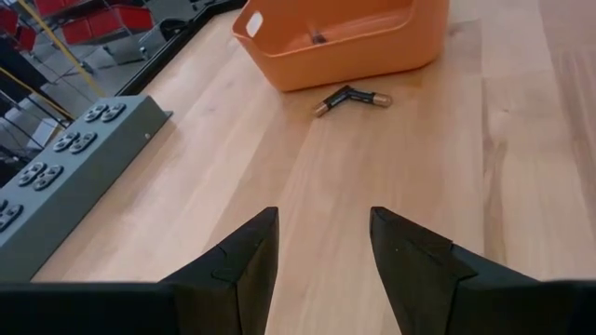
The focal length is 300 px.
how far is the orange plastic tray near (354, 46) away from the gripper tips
20.4 centimeters in a straight line.
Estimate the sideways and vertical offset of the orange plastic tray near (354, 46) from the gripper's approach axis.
Move 3.7 centimeters right and 6.8 centimeters up.
